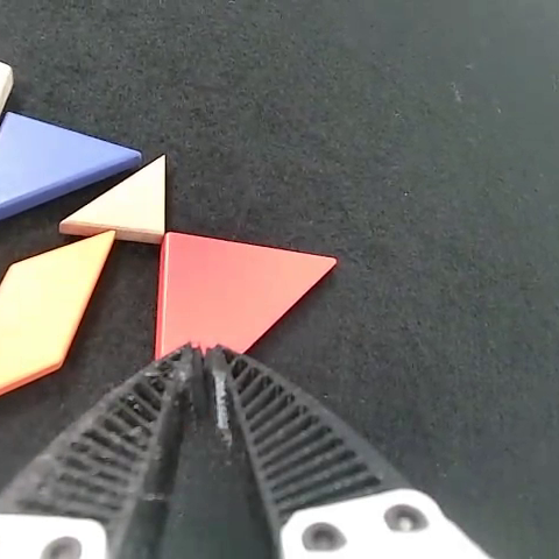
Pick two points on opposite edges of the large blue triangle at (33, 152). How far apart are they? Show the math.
Actual size ≈ 3.2 cm
Edge pixels: (18, 114), (52, 199)
Size in pixels = sqrt((52 - 18)^2 + (199 - 114)^2) = 92 px
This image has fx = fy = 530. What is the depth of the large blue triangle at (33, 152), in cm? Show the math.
Depth = focal length * actual size / size in pixels = 530 * 3.2 / 92 = 18.4 cm
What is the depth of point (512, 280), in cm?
23.4
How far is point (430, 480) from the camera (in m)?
0.184
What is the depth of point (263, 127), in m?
0.221
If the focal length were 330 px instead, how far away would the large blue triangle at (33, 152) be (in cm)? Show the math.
Depth = focal length * actual size / size in pixels = 330 * 3.2 / 92 = 11.5 cm
